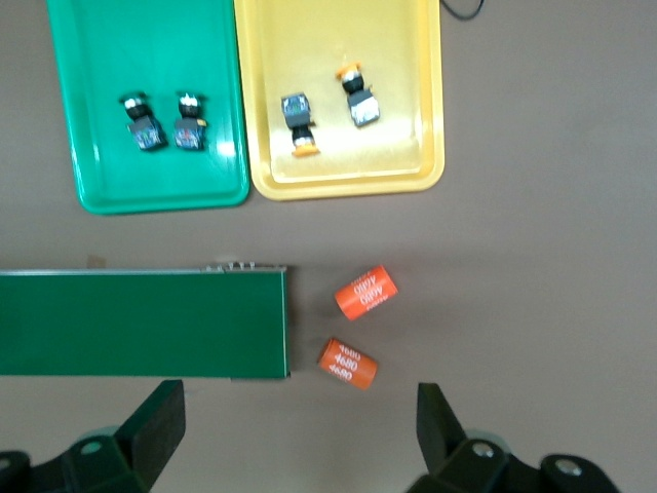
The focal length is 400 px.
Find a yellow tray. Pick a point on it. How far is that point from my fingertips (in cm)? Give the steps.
Where the fingertips would meet: pixel (304, 392), depth ≈ 16.4 cm
Yellow tray: pixel (295, 41), depth ≈ 54.7 cm
Ahead = object depth − fingertip depth = 54.7 − 16.4 = 38.3 cm
Right of the fingertips ≈ -3.9 cm
Down from the fingertips ≈ -34.6 cm
Total distance = √(ahead² + right² + down²) = √(38.3² + (-3.9)² + (-34.6)²) = 51.8 cm
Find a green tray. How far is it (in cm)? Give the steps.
Position in the image: (160, 48)
Edge pixels: (65, 109), (241, 94)
Size in pixels = √((241 − 65)² + (109 − 94)²) = 177 px
Actual size ≈ 25.0 cm
Depth = focal length × actual size ÷ size in pixels = 400 × 25.0 ÷ 177 = 56.5 cm
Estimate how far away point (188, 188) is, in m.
0.58
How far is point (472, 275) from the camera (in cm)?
58.3
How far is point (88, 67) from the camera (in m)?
0.57
